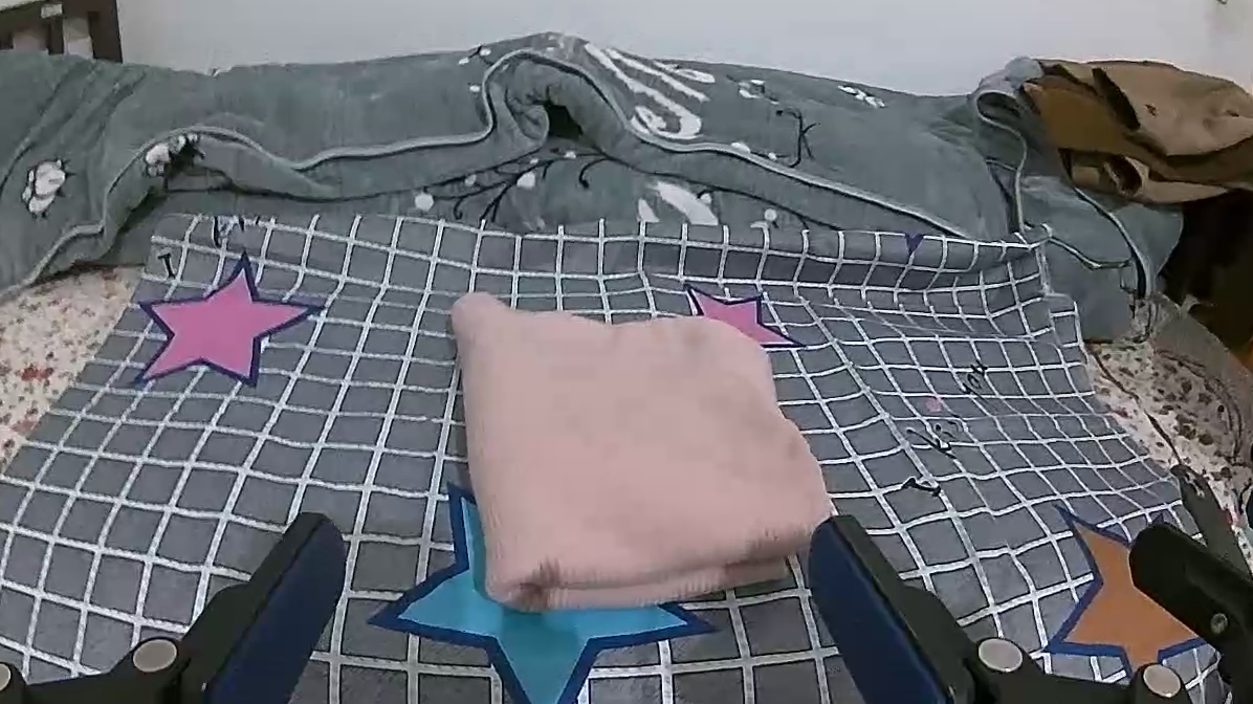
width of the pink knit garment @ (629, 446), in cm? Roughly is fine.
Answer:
It's about 20 centimeters across.
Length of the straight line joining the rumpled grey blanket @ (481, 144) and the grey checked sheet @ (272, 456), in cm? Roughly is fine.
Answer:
My estimate is 41 centimeters.
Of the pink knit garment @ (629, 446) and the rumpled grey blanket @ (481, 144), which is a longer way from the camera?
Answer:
The rumpled grey blanket is deeper.
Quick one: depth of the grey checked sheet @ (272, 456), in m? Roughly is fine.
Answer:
0.40 meters or so.
